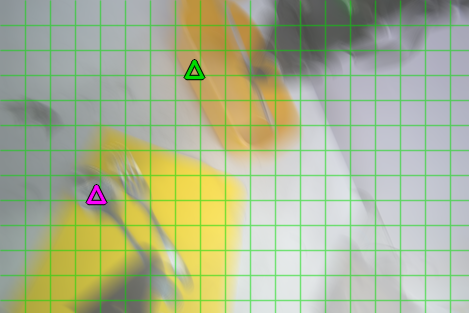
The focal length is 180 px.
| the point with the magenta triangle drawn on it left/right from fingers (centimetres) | 15.5 left |
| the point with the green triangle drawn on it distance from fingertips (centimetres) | 24.9 |
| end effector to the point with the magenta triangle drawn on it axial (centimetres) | 8.9 |
